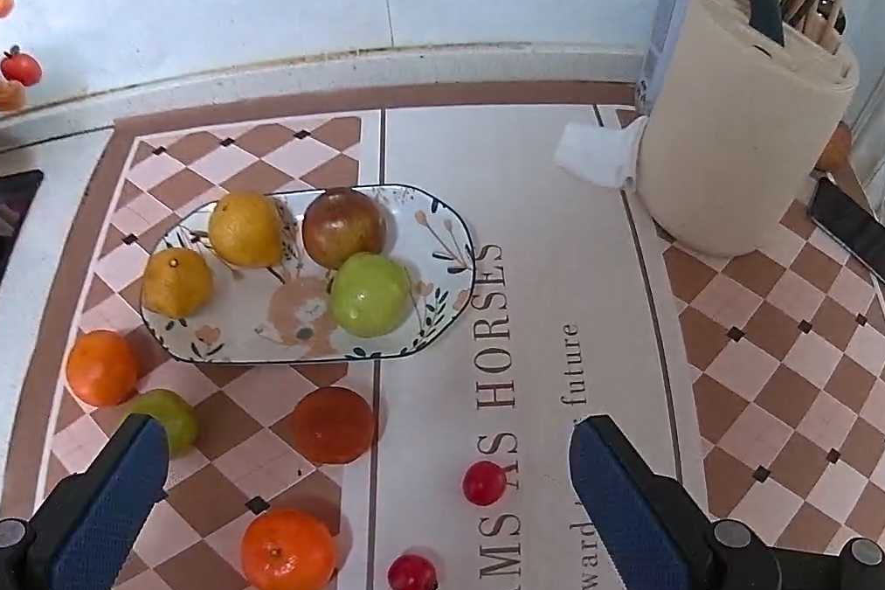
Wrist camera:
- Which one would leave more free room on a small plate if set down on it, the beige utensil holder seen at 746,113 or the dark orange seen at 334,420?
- The dark orange
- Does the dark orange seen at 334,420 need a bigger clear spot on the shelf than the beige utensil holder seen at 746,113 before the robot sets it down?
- No
